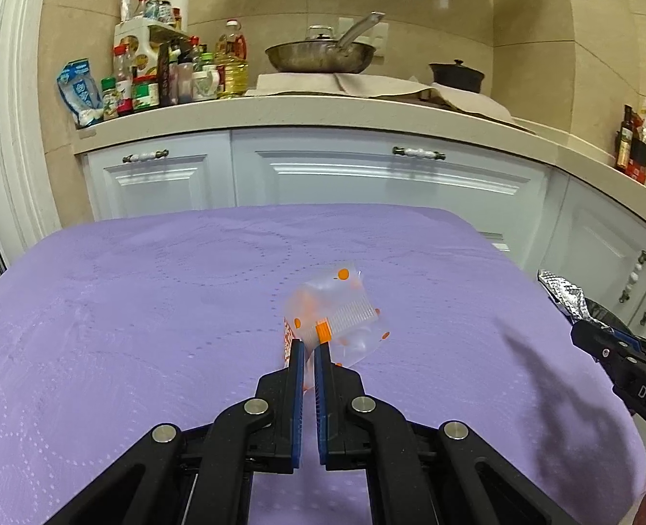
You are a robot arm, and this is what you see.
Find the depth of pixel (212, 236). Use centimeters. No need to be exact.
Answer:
37 centimeters.
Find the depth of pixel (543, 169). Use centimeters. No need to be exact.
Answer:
59 centimeters.
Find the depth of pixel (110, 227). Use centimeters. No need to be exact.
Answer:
39 centimeters.
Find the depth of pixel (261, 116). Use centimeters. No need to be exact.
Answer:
52 centimeters.
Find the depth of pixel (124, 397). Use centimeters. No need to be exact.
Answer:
16 centimeters.
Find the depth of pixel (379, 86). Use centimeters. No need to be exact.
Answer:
57 centimeters.
